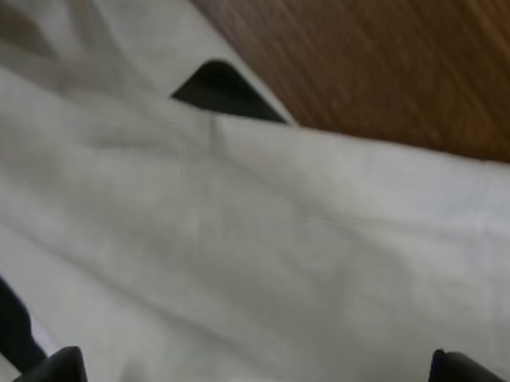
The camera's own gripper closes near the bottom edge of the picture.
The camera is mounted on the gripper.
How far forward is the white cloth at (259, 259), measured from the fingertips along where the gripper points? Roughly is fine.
2 inches
